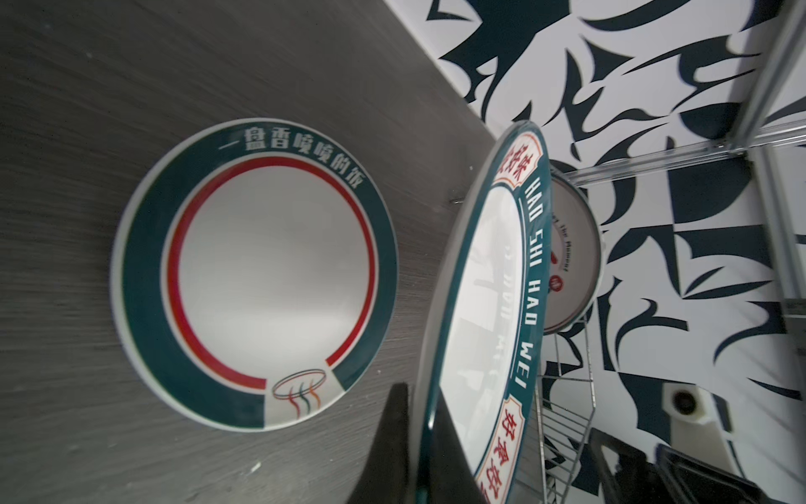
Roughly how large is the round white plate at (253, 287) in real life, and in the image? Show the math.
Real span ≈ 19.9 cm
Opposite edges: (111, 274), (396, 274)
Span in the image = 396 − 111 = 285 px
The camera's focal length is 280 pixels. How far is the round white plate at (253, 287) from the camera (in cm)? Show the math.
Depth = focal length × real span ÷ span in the image = 280 × 19.9 ÷ 285 = 19.6 cm
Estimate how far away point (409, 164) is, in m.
0.357
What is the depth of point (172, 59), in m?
0.175
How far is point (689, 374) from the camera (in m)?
0.597
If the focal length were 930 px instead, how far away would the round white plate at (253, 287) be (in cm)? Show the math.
Depth = focal length × real span ÷ span in the image = 930 × 19.9 ÷ 285 = 64.9 cm
